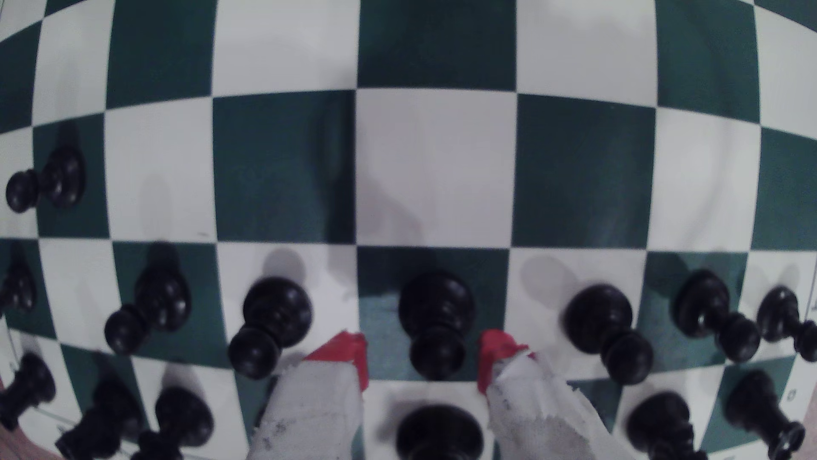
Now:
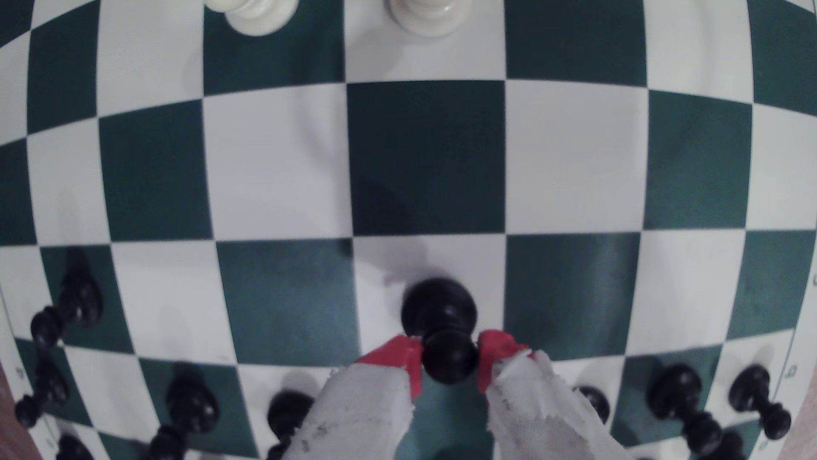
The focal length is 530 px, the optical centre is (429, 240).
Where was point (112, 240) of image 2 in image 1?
[108, 109]
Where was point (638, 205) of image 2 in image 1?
[651, 82]
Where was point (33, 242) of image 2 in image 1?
[29, 124]
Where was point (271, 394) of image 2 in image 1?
[252, 280]
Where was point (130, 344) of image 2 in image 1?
[107, 227]
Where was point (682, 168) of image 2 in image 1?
[691, 52]
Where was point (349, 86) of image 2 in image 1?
out of view
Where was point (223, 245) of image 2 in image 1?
[221, 104]
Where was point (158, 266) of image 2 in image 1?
[150, 132]
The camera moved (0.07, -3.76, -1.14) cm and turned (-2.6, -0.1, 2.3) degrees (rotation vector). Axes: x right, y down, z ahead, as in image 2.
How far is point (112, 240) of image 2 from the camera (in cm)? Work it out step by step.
Same point in image 1: (108, 109)
Lens distortion: too large to triangulate
Depth by eye ~ 12.4 cm
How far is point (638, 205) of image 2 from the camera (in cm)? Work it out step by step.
Same point in image 1: (651, 82)
Lens distortion: too large to triangulate
Depth by eye ~ 12.3 cm
